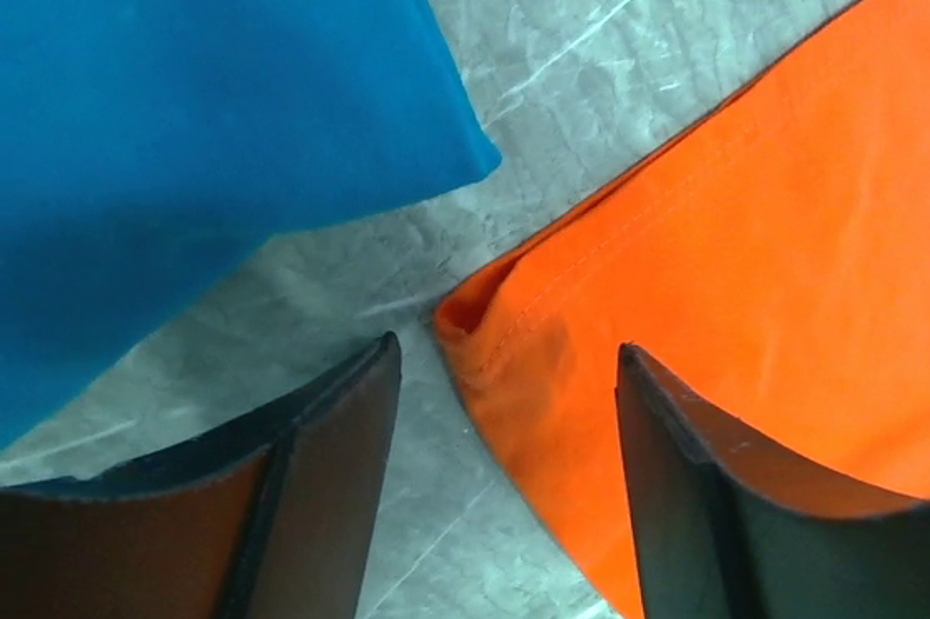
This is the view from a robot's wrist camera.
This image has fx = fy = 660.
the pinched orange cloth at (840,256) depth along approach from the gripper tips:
71 millimetres.
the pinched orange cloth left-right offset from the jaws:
Right by 113 millimetres.
